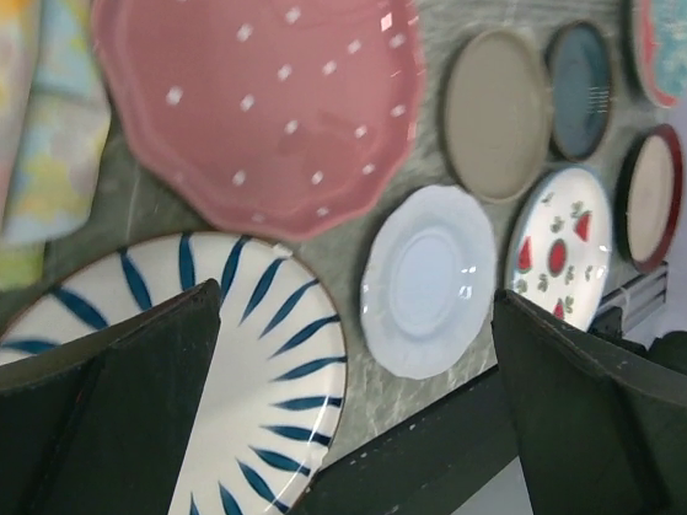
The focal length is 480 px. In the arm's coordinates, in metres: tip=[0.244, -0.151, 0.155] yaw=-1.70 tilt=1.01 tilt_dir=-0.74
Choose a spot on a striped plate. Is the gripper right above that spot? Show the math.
Striped plate: pixel (268, 417)
Where the gripper would land: (192, 251)
Error right in the image ≈ 0.048 m
Error up in the image ≈ -0.110 m
Image right, in the arm's axes = (cos(yaw), sin(yaw)) = (cos(-1.70), sin(-1.70)) = (-0.129, -0.992)
Image up, in the arm's axes = (-sin(yaw), cos(yaw)) = (0.992, -0.129)
Move = error right · image right + error up · image up = 0.048 · (-0.129, -0.992) + (-0.110) · (0.992, -0.129) = (-0.115, -0.033) m
New position = tip + move = (0.244, -0.151) + (-0.115, -0.033) = (0.129, -0.184) m
Length of the move = √((-0.115)² + (-0.033)²) = 0.120 m
Lined up (within 0.02 m)? 0.120 ≥ 0.02, so no
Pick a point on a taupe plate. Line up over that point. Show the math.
Taupe plate: pixel (497, 107)
Where the gripper would land: (192, 251)
Error right in the image ≈ 0.263 m
Error up in the image ≈ 0.101 m
Image right, in the arm's axes = (cos(yaw), sin(yaw)) = (cos(-1.70), sin(-1.70)) = (-0.129, -0.992)
Image up, in the arm's axes = (-sin(yaw), cos(yaw)) = (0.992, -0.129)
Move = error right · image right + error up · image up = 0.263 · (-0.129, -0.992) + 0.101 · (0.992, -0.129) = (0.066, -0.274) m
New position = tip + move = (0.244, -0.151) + (0.066, -0.274) = (0.310, -0.425) m
Length of the move = √(0.066² + (-0.274)²) = 0.282 m
Lined up before the move (within 0.02 m)? 0.282 ≥ 0.02, so no
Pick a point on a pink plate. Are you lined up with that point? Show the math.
Pink plate: pixel (262, 60)
Where the gripper would land: (192, 251)
Error right in the image ≈ 0.041 m
Error up in the image ≈ 0.100 m
Image right, in the arm's axes = (cos(yaw), sin(yaw)) = (cos(-1.70), sin(-1.70)) = (-0.129, -0.992)
Image up, in the arm's axes = (-sin(yaw), cos(yaw)) = (0.992, -0.129)
Move = error right · image right + error up · image up = 0.041 · (-0.129, -0.992) + 0.100 · (0.992, -0.129) = (0.094, -0.054) m
New position = tip + move = (0.244, -0.151) + (0.094, -0.054) = (0.338, -0.205) m
Length of the move = √(0.094² + (-0.054)²) = 0.108 m
Lined up (within 0.02 m)? 0.108 ≥ 0.02, so no
